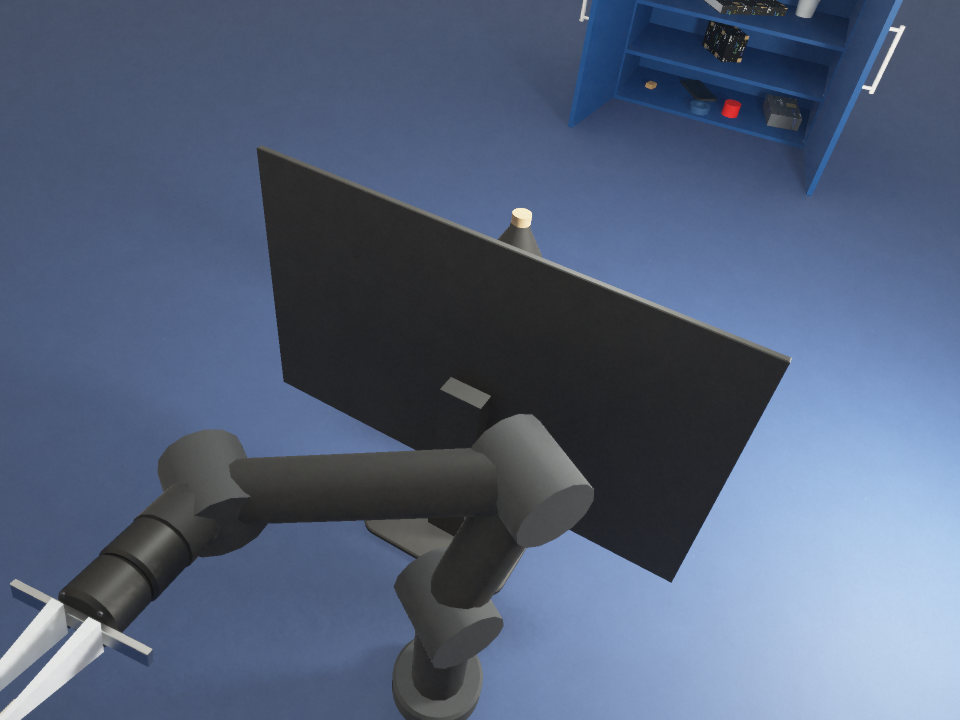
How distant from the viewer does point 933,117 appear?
2.368 metres

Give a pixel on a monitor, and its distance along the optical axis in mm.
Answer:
(504, 352), 803 mm

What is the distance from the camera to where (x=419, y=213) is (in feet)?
2.460

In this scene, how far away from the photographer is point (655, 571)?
2.919 feet

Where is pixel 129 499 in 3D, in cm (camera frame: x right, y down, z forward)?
(-49.3, 19.6, 102.5)

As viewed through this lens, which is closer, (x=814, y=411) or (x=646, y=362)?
(x=646, y=362)

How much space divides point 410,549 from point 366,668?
168 mm

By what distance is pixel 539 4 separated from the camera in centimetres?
279.7

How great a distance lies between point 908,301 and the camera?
1.582m

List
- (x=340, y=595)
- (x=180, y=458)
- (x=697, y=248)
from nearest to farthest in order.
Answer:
(x=180, y=458), (x=340, y=595), (x=697, y=248)

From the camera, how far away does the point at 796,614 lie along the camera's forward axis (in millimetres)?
1000

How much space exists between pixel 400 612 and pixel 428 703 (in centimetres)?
13.8

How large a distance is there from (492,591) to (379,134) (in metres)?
1.465

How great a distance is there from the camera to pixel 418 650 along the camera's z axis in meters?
0.779

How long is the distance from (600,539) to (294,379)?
480 millimetres

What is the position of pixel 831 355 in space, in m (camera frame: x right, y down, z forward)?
(0.684, -0.009, 1.420)

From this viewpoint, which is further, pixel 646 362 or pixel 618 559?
pixel 618 559

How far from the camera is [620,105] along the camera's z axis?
218.4cm
